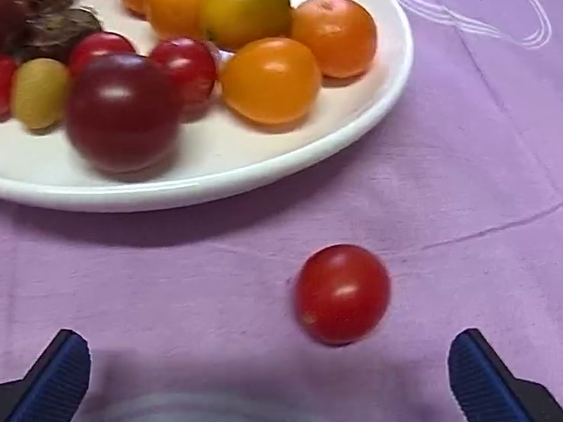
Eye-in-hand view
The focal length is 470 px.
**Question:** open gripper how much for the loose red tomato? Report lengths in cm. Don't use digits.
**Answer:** three centimetres

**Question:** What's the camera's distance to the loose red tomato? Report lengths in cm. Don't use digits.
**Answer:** thirteen centimetres

